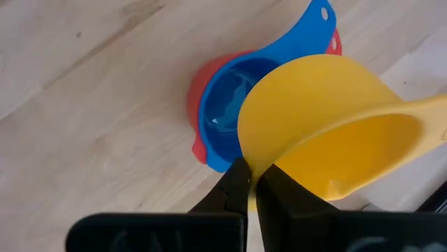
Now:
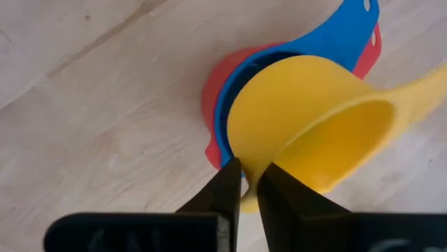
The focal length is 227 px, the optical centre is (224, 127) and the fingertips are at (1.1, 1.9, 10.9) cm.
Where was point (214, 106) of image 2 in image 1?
[198, 109]
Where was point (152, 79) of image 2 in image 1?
[140, 87]
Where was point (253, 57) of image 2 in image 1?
[231, 64]
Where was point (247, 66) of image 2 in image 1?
[226, 71]
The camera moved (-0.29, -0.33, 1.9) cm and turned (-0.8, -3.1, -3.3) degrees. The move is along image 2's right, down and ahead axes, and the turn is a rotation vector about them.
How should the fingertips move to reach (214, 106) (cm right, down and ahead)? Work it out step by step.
Same point in image 1: (198, 109)
Lens distortion: small
Corrected for the turn = (198, 109) rotated by (0.8, 3.1, 3.3) degrees = (212, 105)
Disparity in x = 212 − 214 = -2 px, too small to triangulate
Depth by eye ≈ 12.1 cm
Right of the camera = (x − centre x) × depth ÷ focal length = (214 − 224) × 12.1 ÷ 227 = -0.5 cm
Down from the camera = (y − centre y) × depth ÷ focal length = (106 − 127) × 12.1 ÷ 227 = -1.1 cm
Offset = (right, down, depth) − fingertips = (-0.5, -1.1, 12.1) − (1.1, 1.9, 10.9) = (-1.6, -3.0, 1.2) cm
Between the fingers? no
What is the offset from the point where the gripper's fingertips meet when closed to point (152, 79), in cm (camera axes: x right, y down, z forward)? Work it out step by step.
Same point in image 1: (140, 87)
Lens distortion: small
Corrected for the turn = (140, 87) rotated by (0.8, 3.1, 3.3) degrees = (156, 80)
Disparity in x = 156 − 152 = 4 px, too small to triangulate
Depth by eye ≈ 15.9 cm
Right of the camera = (x − centre x) × depth ÷ focal length = (152 − 224) × 15.9 ÷ 227 = -5.0 cm
Down from the camera = (y − centre y) × depth ÷ focal length = (79 − 127) × 15.9 ÷ 227 = -3.4 cm
Offset = (right, down, depth) − fingertips = (-5.0, -3.4, 15.9) − (1.1, 1.9, 10.9) = (-6.1, -5.3, 5.0) cm
Between the fingers? no
